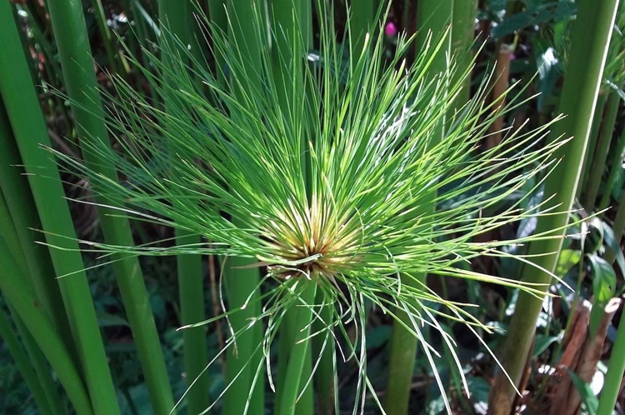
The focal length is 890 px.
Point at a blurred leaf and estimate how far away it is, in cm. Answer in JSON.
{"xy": [602, 279], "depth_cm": 111.9}
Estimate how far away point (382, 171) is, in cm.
83.9
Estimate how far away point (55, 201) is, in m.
0.929
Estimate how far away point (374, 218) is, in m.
0.845
